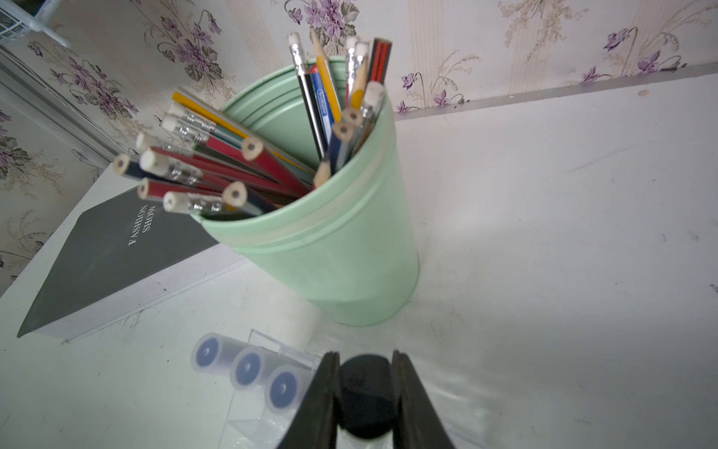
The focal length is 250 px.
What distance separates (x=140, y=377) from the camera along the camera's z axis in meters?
0.242

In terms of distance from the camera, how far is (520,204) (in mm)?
233

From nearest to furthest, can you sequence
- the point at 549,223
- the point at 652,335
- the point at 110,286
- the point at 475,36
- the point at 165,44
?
the point at 652,335 → the point at 549,223 → the point at 110,286 → the point at 475,36 → the point at 165,44

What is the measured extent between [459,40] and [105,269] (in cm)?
47.2

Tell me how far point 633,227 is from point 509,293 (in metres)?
0.110

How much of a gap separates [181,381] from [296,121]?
0.240m

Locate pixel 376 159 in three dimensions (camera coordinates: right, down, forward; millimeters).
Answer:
(6, -24, 101)

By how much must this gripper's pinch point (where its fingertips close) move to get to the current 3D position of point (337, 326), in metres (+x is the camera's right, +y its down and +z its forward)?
(-0.021, 0.033, 0.122)

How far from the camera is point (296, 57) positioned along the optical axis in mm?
139

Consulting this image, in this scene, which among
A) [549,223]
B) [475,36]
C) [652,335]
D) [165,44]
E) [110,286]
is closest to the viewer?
[652,335]

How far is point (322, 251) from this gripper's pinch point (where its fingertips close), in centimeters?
4.6

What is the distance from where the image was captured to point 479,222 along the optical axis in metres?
0.234

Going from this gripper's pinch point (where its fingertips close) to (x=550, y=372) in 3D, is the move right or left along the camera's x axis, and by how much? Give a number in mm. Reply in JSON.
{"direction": "right", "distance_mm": 124}

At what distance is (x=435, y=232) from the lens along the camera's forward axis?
0.790 feet

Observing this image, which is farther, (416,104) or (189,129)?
(416,104)

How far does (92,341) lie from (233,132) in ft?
1.040

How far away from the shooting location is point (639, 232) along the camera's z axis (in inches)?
7.69

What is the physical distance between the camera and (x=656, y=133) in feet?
0.770

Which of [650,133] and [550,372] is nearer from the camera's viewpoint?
[550,372]

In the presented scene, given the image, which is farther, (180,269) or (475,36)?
(475,36)

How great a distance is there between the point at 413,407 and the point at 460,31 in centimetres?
35.6

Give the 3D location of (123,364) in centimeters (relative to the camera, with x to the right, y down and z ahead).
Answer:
(-24.2, 13.4, 25.4)

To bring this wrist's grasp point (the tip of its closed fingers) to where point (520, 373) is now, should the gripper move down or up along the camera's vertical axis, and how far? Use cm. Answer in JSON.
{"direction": "down", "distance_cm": 4.5}

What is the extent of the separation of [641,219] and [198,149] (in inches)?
12.43

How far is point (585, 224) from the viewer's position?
0.209 m

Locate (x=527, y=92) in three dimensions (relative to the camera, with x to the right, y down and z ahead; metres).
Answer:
(0.217, -0.159, 0.330)

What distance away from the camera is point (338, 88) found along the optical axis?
149 mm
